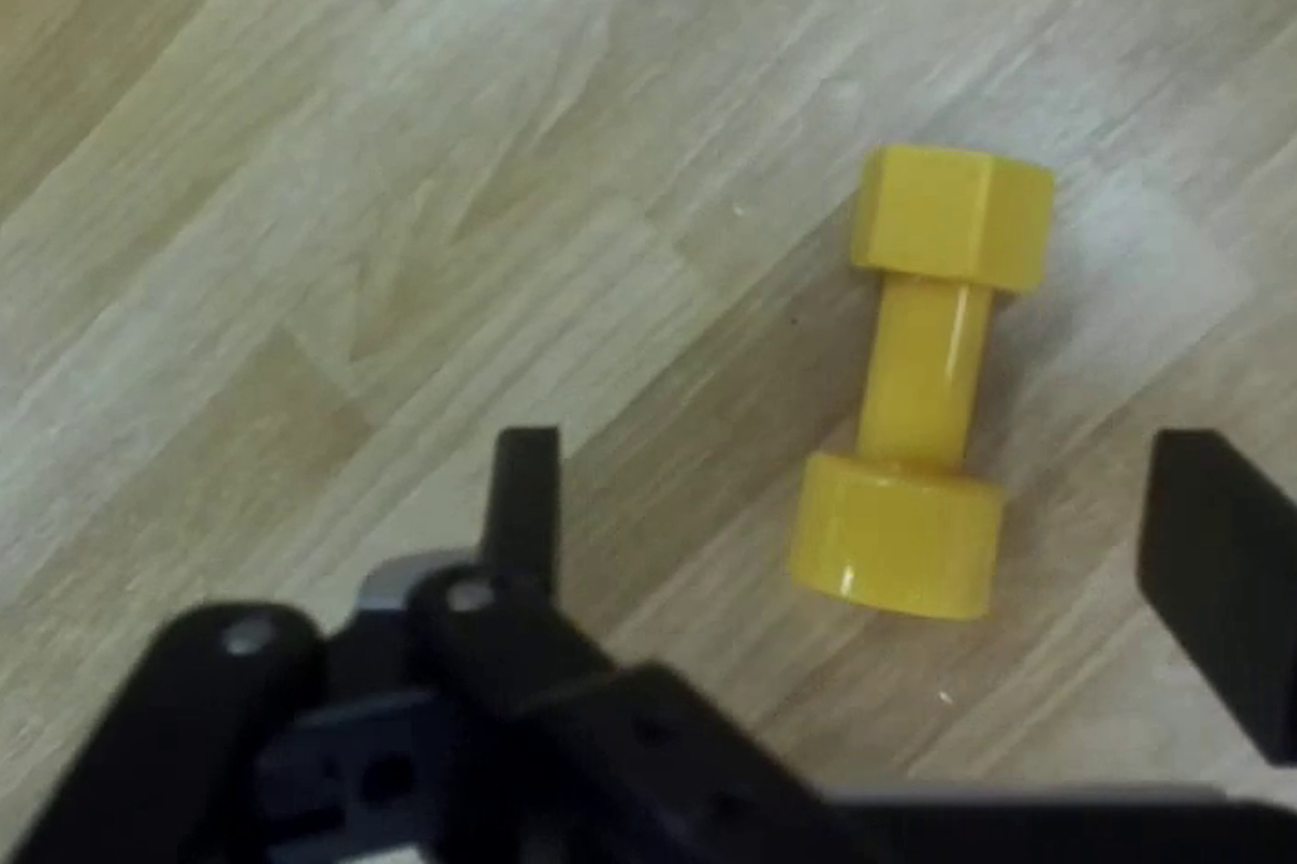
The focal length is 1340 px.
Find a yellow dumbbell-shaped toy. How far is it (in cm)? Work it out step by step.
Pixel: (896, 521)
Edge pixels: (883, 607), (959, 153)
Apparent size = √((959 - 883)² + (607 - 153)²) = 460 px
True size ≈ 6.6 cm
Distance from the camera = focal length × true size / apparent size = 1340 × 6.6 / 460 = 19.2 cm
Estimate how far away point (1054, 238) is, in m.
0.210
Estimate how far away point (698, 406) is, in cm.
22.4
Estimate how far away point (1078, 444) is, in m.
0.210
